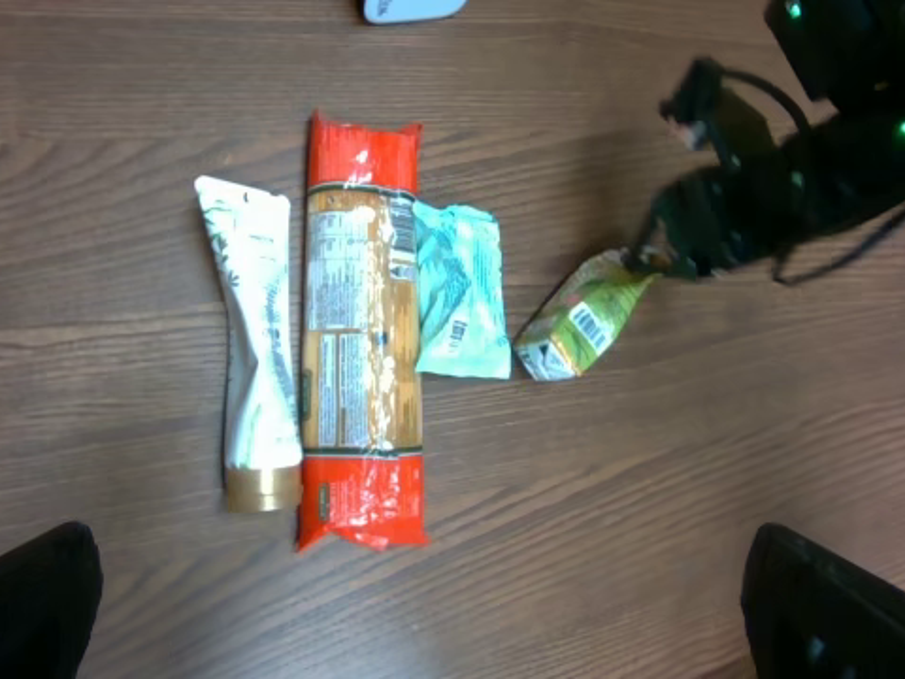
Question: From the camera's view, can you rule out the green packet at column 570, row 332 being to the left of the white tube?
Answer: yes

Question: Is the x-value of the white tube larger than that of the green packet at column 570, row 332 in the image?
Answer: no

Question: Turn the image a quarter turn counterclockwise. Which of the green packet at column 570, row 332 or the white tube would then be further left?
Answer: the white tube

